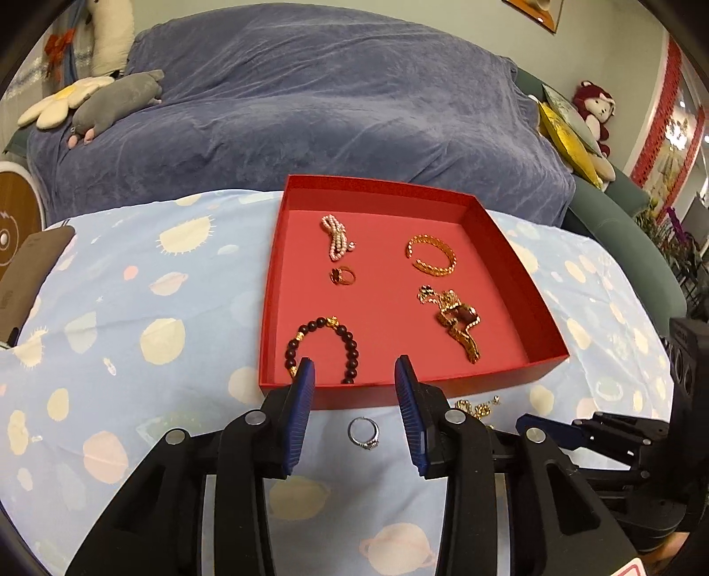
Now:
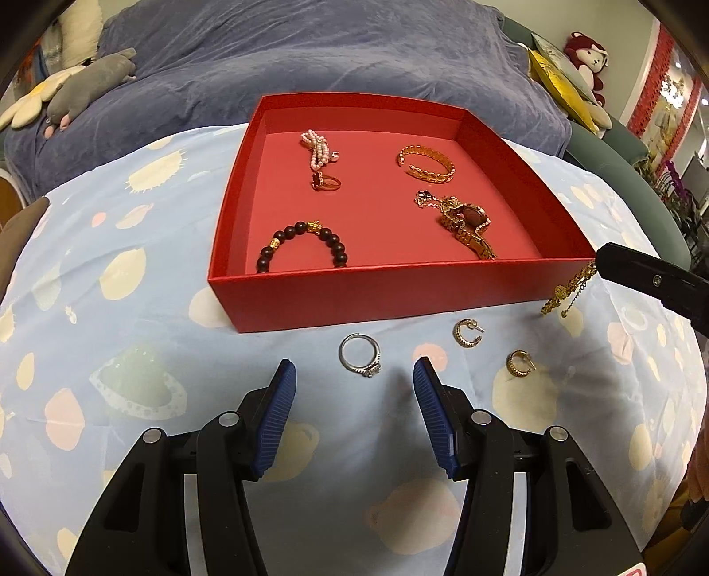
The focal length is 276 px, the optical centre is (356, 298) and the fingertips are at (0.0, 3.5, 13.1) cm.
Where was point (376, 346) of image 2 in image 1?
[376, 427]
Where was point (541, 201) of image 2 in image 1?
[528, 300]
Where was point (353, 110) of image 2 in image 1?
[370, 195]
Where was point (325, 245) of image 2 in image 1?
[340, 340]
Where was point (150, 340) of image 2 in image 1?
[195, 408]
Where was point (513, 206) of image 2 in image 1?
[504, 298]
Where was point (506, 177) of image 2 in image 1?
[500, 270]
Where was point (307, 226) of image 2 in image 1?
[326, 322]
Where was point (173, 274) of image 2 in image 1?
[212, 352]
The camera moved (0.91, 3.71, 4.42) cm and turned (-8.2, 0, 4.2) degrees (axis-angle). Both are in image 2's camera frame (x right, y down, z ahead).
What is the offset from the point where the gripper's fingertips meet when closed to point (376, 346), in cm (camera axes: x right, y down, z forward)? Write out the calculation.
Match in image 1: (376, 427)
Lens distortion: too large to triangulate
Depth ≈ 14.1 cm
Right of the camera = (x - centre x) × depth / focal length = (376 - 356) × 14.1 / 276 = 1.0 cm
Down from the camera = (y - centre y) × depth / focal length = (346 - 298) × 14.1 / 276 = 2.5 cm
From the fingertips = (right, down, depth) - fingertips = (1.0, 2.5, 14.1) - (0.0, 3.5, 13.1) = (1.0, -1.0, 1.0) cm
Between the fingers? maybe
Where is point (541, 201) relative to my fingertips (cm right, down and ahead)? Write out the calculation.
Match in image 1: (528, 300)
Lens distortion: too large to triangulate
Depth ≈ 18.8 cm
Right of the camera ≈ 16.0 cm
Down from the camera ≈ -8.4 cm
From the fingertips = (right, down, depth) - fingertips = (16.0, -8.4, 18.8) - (0.0, 3.5, 13.1) = (16.0, -11.9, 5.7) cm
Between the fingers? no
